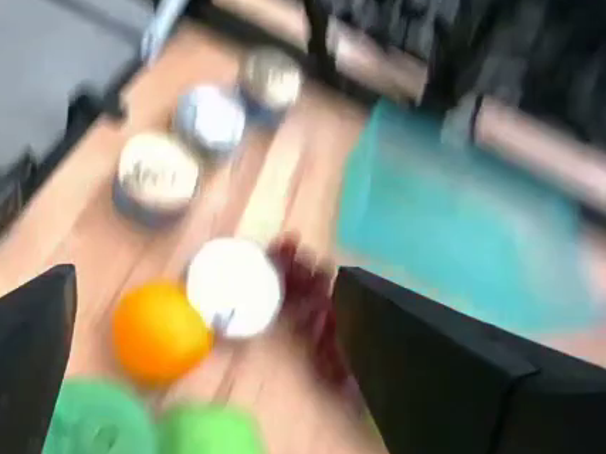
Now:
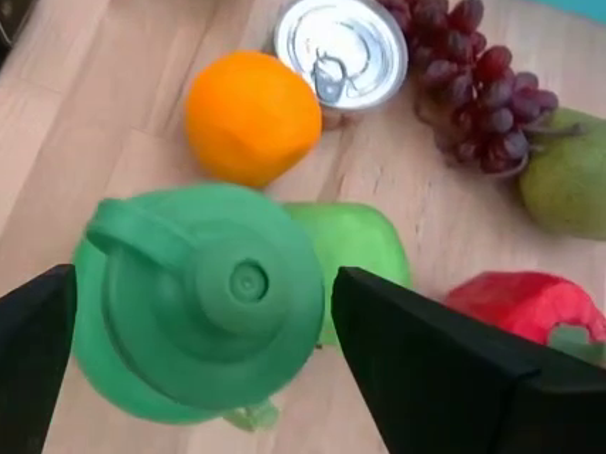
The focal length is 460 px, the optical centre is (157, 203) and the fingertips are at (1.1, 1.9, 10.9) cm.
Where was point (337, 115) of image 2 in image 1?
[228, 338]
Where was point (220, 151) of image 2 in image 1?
[133, 354]
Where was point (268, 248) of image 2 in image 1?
[129, 442]
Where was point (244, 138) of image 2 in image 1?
[153, 346]
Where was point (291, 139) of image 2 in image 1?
[187, 352]
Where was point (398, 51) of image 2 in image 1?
[276, 293]
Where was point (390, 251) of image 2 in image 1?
[256, 451]
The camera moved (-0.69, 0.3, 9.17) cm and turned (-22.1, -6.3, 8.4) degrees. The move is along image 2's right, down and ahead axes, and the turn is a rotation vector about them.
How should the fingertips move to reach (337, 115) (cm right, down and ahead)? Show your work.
Same point in image 1: (228, 338)
Lens distortion: small
With the camera's turn undone = (228, 338) rotated by (22.1, 6.3, -8.4) degrees = (284, 143)
Shift in x = 284 − 337 = -53 px
Pixels from centre = 284 − 157 = 127 px
Depth = (focal length × move right − pixels from centre × move ahead) / shift = (460 × (-0.69) − 127 × 9.17) / (-53) = (-317.4 − 1164.59) / (-53) = -1481.99 / (-53) = 28.0 cm
Right of the camera = (x − centre x) × depth / focal length = (337 − 157) × 28.0 / 460 = 11.0 cm
Down from the camera = (y − centre y) × depth / focal length = (115 − 203) × 28.0 / 460 = -5.4 cm
Offset = (right, down, depth) − fingertips = (11.0, -5.4, 28.0) − (1.1, 1.9, 10.9) = (9.9, -7.3, 17.1) cm
Between the fingers? no
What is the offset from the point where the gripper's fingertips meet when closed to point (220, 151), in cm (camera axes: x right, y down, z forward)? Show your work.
Same point in image 1: (133, 354)
Lens distortion: small
With the camera's turn undone = (133, 354) rotated by (22.1, 6.3, -8.4) degrees = (193, 170)
Shift in x = 193 − 220 = -27 px
Pixels from centre = 193 − 157 = 36 px
Depth = (focal length × move right − pixels from centre × move ahead) / shift = (460 × (-0.69) − 36 × 9.17) / (-27) = (-317.4 − 330.12) / (-27) = -647.52 / (-27) = 24.0 cm
Right of the camera = (x − centre x) × depth / focal length = (220 − 157) × 24.0 / 460 = 3.3 cm
Down from the camera = (y − centre y) × depth / focal length = (151 − 203) × 24.0 / 460 = -2.7 cm
Offset = (right, down, depth) − fingertips = (3.3, -2.7, 24.0) − (1.1, 1.9, 10.9) = (2.2, -4.6, 13.1) cm
Between the fingers? no
